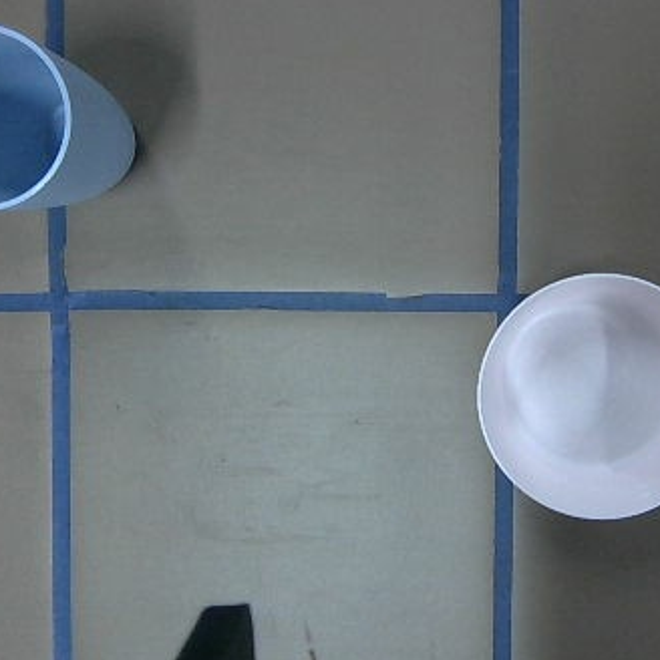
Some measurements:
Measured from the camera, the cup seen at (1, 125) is 47 cm away.
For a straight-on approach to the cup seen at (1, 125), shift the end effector 25 cm to the left and 10 cm up.
